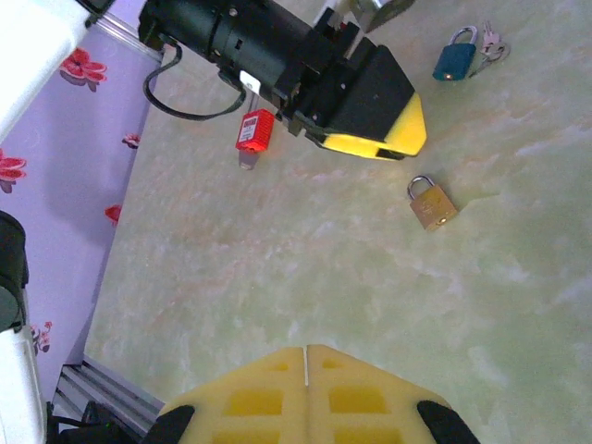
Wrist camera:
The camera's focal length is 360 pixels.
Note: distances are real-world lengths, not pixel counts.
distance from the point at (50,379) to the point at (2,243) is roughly 58cm
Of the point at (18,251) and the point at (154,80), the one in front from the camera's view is the point at (18,251).
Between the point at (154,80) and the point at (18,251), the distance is 66cm.
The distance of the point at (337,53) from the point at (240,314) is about 27cm.
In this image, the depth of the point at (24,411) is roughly 35cm.
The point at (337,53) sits 21cm from the camera.
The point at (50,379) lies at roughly 70cm from the camera.
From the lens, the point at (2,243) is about 27cm away.
